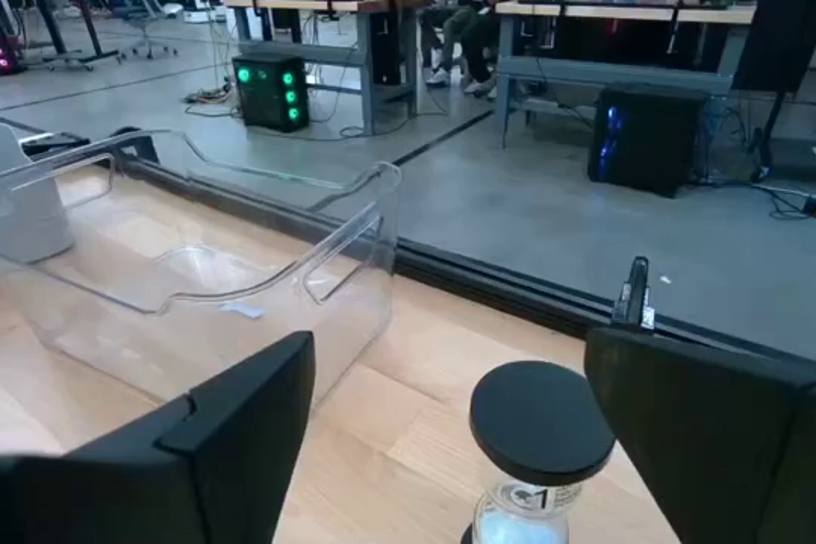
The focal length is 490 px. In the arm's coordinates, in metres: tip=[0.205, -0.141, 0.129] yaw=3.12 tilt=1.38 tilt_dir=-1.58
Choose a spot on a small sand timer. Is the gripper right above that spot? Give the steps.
Small sand timer: pixel (541, 452)
Where the gripper would land: below the picture
Gap right in the picture ≈ 0.026 m
Gap up in the picture ≈ 0.013 m
Picture right, in the arm's axes = (cos(yaw), sin(yaw)) = (cos(3.12), sin(3.12)) = (-1.000, 0.022)
Picture up, in the arm's axes = (-sin(yaw), cos(yaw)) = (-0.022, -1.000)
Move = gap right × picture right + gap up × picture up = 0.026 × (-1.000, 0.022) + 0.013 × (-0.022, -1.000) = (-0.026, -0.012) m
Goal = tip + move = (0.205, -0.141) + (-0.026, -0.012) = (0.179, -0.153) m
Distance to move = √((-0.026)² + (-0.012)²) = 0.029 m
Lined up (within 0.02 m)? 0.029 ≥ 0.02, so no
